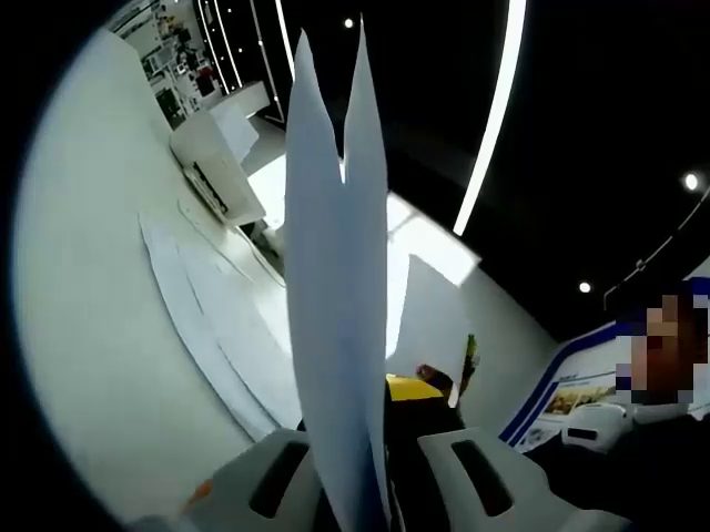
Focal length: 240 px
Relative to the camera, the surface at 509,422 sits at a depth of 1.57 metres.
Relative to the camera, the printer at pixel 211,167 sits at a depth of 0.52 metres.
Relative to the camera, the surface at 221,313 sits at a depth of 0.24 metres.
Relative to the camera, the surface at 484,185 sits at a depth of 2.40 metres.
Relative to the camera, the surface at 521,309 sits at a depth of 2.34 metres.
Relative to the camera, the surface at 462,262 sits at a depth of 2.78 metres.
In this image, the depth of the surface at 486,303 is roughly 2.43 metres.
